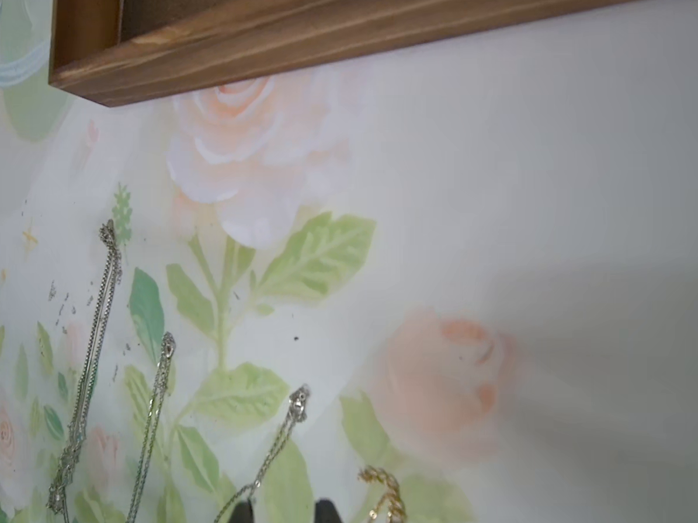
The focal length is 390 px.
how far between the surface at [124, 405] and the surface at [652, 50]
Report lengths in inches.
My estimate is 10.6 inches.
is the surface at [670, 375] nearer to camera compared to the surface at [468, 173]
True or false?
true
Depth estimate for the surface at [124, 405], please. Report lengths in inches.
Maybe 8.5 inches.
